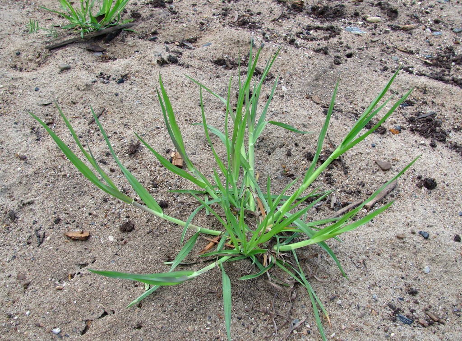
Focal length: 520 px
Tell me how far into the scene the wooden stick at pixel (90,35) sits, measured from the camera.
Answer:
0.559 m or so.
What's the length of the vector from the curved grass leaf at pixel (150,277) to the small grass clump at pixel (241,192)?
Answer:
0.112 m
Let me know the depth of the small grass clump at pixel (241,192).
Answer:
I'd estimate 0.397 m.
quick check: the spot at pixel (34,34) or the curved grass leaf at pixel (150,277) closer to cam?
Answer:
The curved grass leaf at pixel (150,277) is closer to the camera.
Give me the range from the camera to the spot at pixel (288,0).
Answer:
It's 0.625 m away.
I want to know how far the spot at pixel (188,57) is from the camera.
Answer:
Somewhere near 0.547 m.
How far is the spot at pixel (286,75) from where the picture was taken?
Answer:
It's about 0.533 m away.
